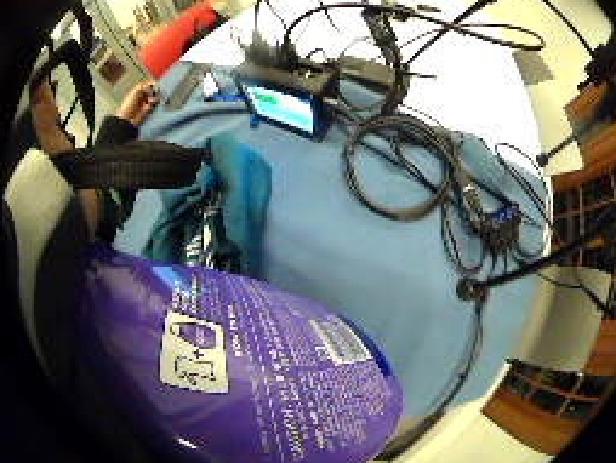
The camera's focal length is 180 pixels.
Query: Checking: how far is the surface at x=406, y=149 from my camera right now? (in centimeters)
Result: About 22.4 cm
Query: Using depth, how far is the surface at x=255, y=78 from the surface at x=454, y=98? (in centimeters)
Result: About 33.5 cm
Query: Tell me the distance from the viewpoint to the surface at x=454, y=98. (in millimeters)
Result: About 206 mm
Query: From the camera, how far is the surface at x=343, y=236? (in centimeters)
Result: About 23.1 cm
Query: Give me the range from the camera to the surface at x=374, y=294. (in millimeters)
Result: About 219 mm
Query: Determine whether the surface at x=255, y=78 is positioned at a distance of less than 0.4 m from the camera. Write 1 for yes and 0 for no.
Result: 1
